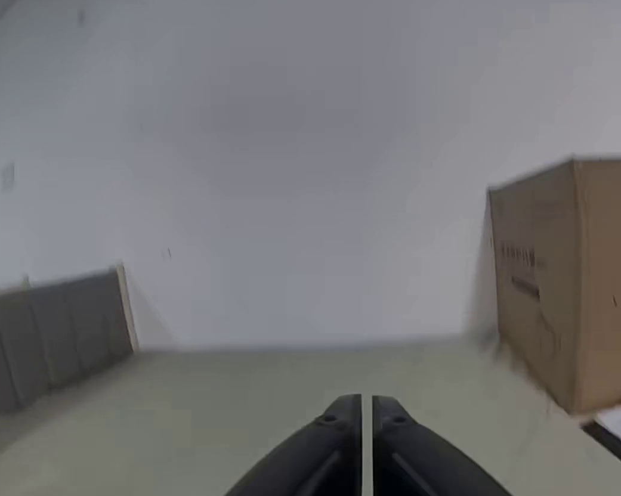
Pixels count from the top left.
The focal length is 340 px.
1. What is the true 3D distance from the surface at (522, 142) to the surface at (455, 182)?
~298 millimeters
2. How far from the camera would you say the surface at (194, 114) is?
~1268 millimeters
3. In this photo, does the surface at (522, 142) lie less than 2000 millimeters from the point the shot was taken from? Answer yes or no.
Yes
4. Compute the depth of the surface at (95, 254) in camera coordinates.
~1429 millimeters
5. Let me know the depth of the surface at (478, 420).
~550 millimeters
